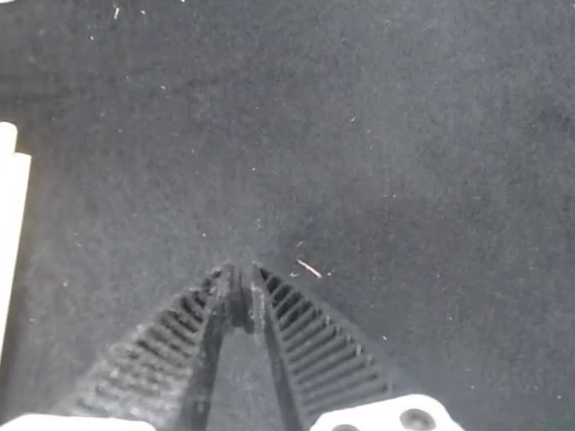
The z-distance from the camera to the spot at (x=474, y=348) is 146mm.
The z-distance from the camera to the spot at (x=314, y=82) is 150mm.
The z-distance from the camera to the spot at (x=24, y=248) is 149mm.
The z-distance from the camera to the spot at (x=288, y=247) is 148mm.
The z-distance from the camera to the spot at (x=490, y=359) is 146mm.
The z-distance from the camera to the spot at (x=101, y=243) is 149mm.
